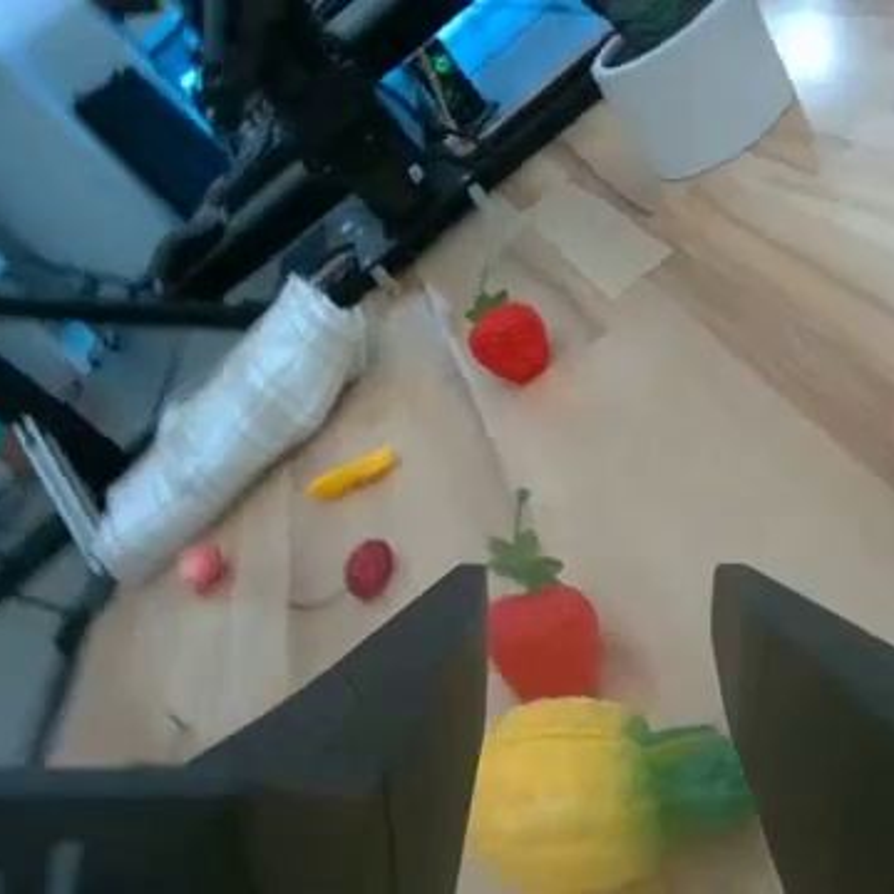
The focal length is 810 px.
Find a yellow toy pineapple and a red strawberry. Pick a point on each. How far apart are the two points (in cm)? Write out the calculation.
Yellow toy pineapple: pixel (599, 790), depth: about 19.5 cm
Red strawberry: pixel (510, 348), depth: about 42.2 cm
Gap across the image: about 13.9 cm
Depth gap = 42.2 - 19.5 = 22.7 cm
Distance = sqrt(gap across the image^2 + depth gap^2) = sqrt(13.9^2 + 22.7^2) = 26.6 cm
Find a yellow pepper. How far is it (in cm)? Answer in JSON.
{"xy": [356, 473], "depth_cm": 46.6}
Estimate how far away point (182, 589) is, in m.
0.53
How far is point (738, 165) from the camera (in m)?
0.45
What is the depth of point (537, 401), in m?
0.41
